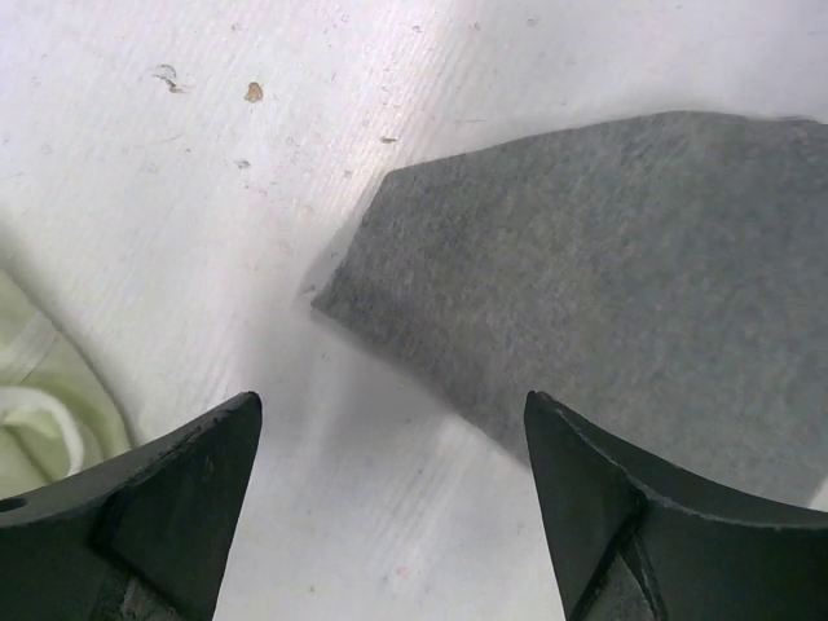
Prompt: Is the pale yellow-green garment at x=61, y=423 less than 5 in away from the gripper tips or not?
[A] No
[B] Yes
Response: [B]

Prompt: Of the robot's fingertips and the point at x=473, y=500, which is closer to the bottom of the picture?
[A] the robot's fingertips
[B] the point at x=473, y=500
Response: [B]

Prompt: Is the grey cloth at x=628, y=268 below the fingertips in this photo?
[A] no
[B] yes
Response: [A]

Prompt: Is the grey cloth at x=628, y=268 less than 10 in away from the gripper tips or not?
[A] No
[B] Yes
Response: [B]

